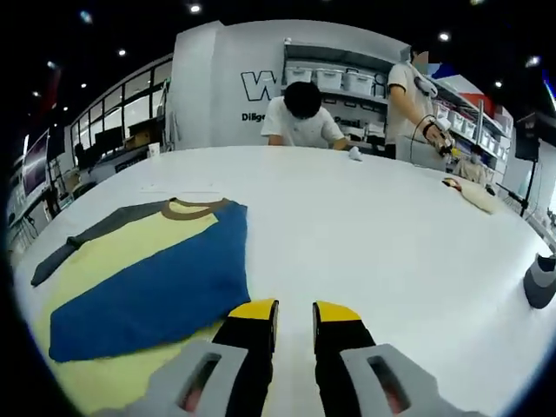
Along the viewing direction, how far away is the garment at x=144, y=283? 15.2 centimetres
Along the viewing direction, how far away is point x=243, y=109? 217.9 centimetres
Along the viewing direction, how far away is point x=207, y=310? 13.9 centimetres
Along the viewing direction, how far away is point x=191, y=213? 28.8 centimetres
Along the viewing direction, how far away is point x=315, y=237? 25.6 centimetres
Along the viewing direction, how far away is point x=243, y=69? 185.7 centimetres
